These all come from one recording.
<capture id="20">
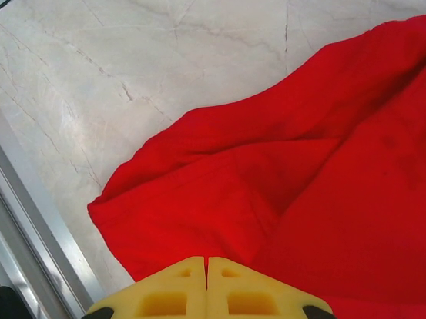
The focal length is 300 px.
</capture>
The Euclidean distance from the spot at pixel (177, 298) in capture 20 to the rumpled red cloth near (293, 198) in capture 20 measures 4.5 inches.
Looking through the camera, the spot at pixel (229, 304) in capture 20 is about 2.6 inches away.
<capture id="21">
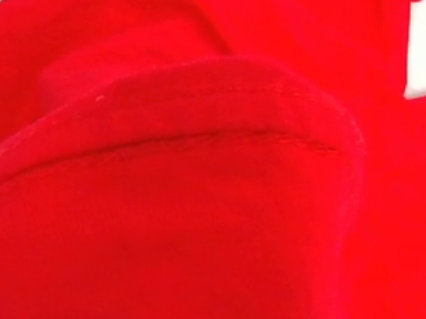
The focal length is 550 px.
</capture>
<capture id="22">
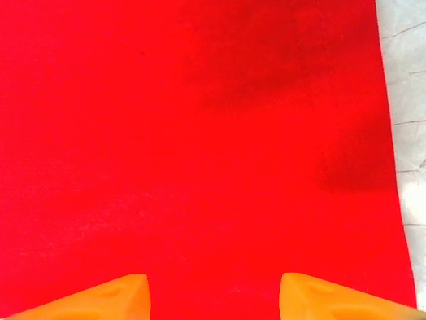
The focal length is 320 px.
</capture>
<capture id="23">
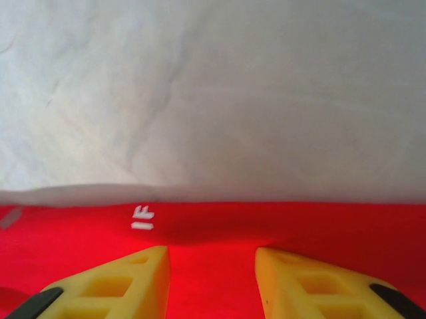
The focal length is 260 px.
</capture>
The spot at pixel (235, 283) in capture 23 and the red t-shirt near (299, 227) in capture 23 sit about 1.4 inches from each other.
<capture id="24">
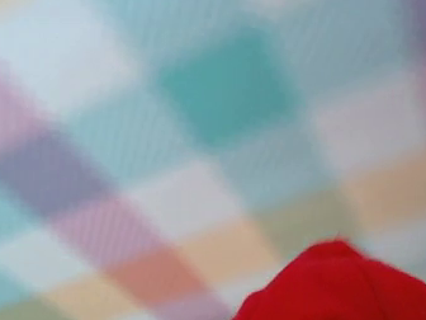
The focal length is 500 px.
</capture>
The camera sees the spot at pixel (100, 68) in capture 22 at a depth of 4.4 inches.
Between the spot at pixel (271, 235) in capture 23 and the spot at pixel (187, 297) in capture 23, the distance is 1.9 inches.
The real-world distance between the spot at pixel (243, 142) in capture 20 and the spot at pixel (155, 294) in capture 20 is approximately 4.5 inches.
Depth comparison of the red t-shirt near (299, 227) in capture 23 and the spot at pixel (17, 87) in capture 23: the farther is the spot at pixel (17, 87) in capture 23.
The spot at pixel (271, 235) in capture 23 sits 3.1 inches from the camera.
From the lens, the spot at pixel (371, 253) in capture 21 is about 13.6 inches away.
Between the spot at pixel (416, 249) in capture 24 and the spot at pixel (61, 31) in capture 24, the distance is 15.9 inches.
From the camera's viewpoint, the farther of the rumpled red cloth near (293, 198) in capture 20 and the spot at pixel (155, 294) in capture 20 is the rumpled red cloth near (293, 198) in capture 20.
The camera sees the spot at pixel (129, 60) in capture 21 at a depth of 11.0 inches.
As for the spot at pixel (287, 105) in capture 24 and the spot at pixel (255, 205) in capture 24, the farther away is the spot at pixel (255, 205) in capture 24.
